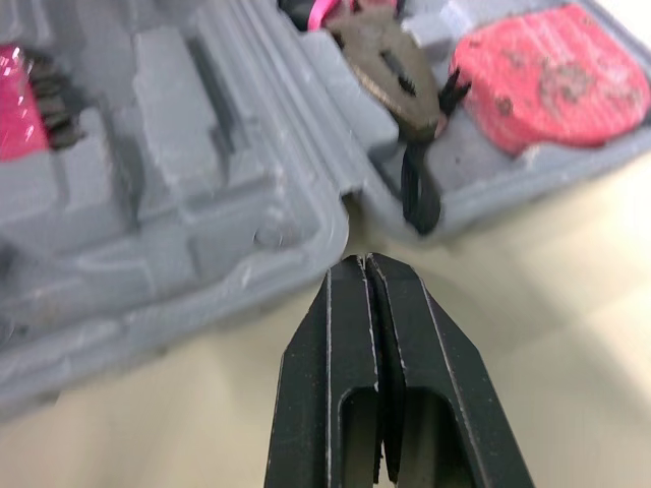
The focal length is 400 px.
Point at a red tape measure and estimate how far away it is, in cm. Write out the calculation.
Location: (549, 66)
Edge pixels: (473, 114), (626, 51)
Apparent size = sqrt((626 - 473)^2 + (114 - 51)^2) = 165 px
Actual size ≈ 5.2 cm
Depth = focal length * actual size / apparent size = 400 * 5.2 / 165 = 12.6 cm
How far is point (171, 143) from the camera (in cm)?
10.5
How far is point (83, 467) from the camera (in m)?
0.093
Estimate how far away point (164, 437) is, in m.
0.097
